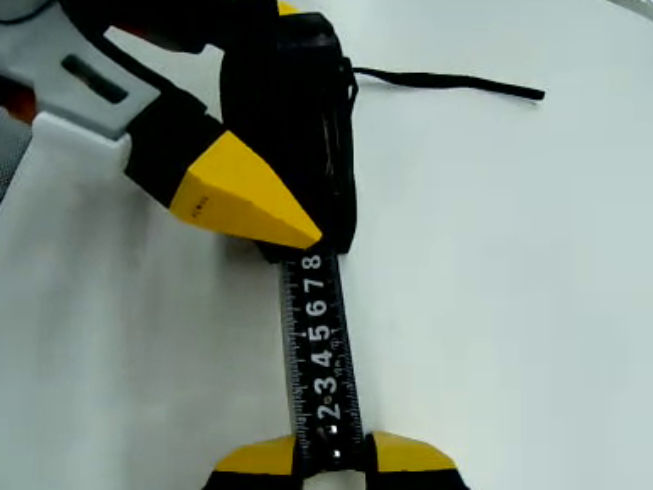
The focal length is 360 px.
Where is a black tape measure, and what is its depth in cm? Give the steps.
Location: (323, 399)
Edge pixels: (285, 366), (351, 358)
Size in pixels = √((351 - 285)² + (366 - 358)²) = 66 px
Real size ≈ 2.3 cm
Distance from the camera = focal length · real size / size in pixels = 360 · 2.3 / 66 = 12.5 cm
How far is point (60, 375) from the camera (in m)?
0.137
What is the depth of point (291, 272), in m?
0.141
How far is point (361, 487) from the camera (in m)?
0.116
